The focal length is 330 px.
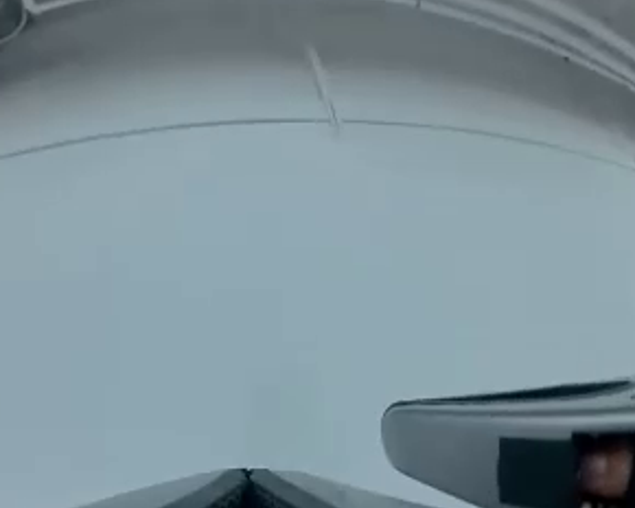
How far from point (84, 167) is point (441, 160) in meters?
1.45

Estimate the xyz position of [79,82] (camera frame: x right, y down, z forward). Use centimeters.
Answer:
(-106.0, -86.8, 125.9)

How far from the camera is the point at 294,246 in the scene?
43.47 inches

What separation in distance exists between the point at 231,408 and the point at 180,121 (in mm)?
1108

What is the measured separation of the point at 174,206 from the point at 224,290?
1.173ft

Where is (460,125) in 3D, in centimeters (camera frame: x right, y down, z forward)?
(69.2, -61.8, 157.2)

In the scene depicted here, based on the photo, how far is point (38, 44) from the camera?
4.429 feet

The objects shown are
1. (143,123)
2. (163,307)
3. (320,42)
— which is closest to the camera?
(163,307)

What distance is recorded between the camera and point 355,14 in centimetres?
184.3

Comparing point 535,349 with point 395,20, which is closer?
point 535,349

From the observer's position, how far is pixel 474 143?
154.3 cm

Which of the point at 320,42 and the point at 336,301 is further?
the point at 320,42

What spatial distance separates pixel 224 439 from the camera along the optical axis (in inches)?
31.30

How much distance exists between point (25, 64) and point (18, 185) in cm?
90.1

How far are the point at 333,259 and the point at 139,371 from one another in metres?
0.71

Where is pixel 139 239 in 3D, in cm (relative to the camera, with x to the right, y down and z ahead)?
(-58.3, -6.3, 99.6)

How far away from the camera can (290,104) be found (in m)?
1.39

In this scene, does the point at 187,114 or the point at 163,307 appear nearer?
the point at 163,307

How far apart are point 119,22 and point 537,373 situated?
2581 millimetres

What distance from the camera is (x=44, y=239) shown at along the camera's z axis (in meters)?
0.92

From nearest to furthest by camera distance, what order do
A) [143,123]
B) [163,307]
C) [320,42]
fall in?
[163,307]
[143,123]
[320,42]

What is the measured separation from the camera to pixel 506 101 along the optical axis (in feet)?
5.84

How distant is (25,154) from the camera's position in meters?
1.05
